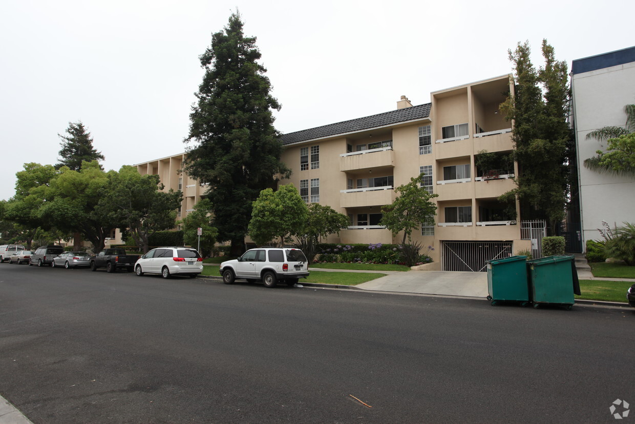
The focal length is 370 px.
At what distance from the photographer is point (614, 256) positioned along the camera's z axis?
1677 cm

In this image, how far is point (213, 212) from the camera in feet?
92.0

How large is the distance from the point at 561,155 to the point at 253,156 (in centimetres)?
1999

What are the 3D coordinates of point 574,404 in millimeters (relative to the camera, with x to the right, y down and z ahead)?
(2806, 2104, 4094)

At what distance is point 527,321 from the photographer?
27.7 ft

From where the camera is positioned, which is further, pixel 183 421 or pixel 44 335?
pixel 44 335

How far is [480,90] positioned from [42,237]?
6880 centimetres

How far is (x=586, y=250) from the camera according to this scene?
19828mm

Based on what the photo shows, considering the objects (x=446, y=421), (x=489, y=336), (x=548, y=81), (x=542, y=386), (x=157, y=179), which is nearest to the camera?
(x=446, y=421)

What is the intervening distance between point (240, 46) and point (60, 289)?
2211cm

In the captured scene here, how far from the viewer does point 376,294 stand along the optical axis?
13.5 meters

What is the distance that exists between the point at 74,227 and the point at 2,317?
25.4 m

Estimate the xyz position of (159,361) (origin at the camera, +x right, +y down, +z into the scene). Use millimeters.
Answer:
(-2429, 2299, 5762)

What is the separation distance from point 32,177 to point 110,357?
3424 cm

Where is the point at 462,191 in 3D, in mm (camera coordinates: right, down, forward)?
(9019, -1277, 23359)

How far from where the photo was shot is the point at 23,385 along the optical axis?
16.3 ft

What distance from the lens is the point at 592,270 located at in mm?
16562

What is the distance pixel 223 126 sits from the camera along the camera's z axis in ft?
93.8

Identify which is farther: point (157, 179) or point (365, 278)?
point (157, 179)

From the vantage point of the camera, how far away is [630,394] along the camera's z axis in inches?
171

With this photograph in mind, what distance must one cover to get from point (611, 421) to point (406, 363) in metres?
2.42

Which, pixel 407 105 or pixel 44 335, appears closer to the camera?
pixel 44 335

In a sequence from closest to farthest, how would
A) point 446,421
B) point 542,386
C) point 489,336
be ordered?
point 446,421 → point 542,386 → point 489,336
